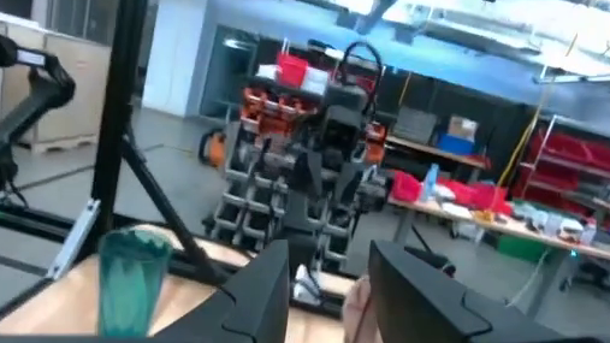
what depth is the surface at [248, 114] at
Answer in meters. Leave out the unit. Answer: 2.317
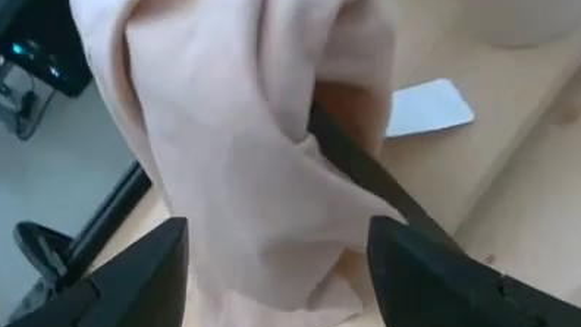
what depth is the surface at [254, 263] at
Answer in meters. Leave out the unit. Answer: 0.147
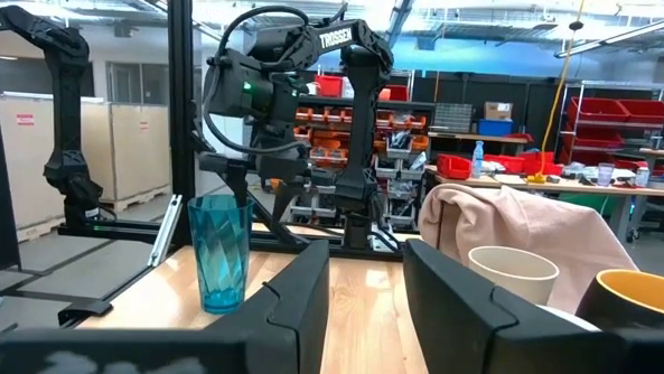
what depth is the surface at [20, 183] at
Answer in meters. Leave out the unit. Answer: 2.731
